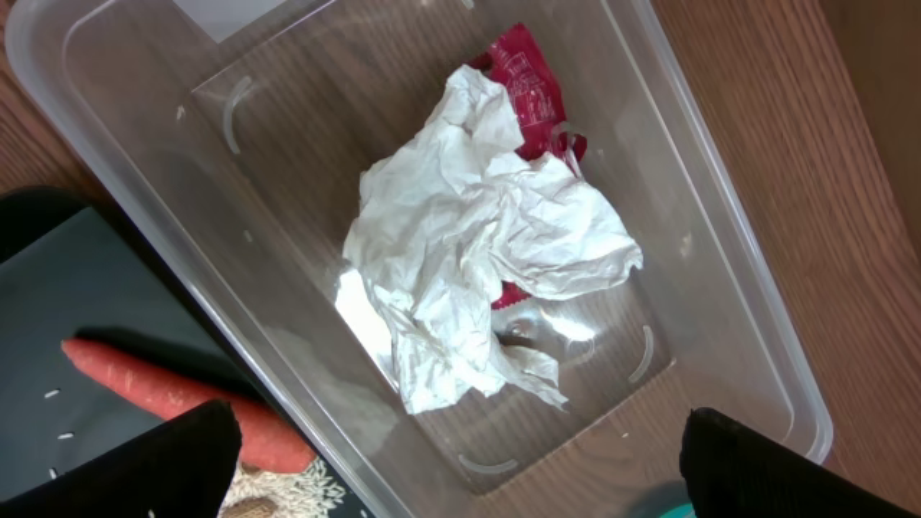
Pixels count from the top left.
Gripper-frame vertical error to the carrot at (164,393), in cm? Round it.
9 centimeters down
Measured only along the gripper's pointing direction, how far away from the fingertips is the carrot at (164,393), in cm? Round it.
11 centimeters
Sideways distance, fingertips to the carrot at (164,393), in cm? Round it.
15 centimeters to the left
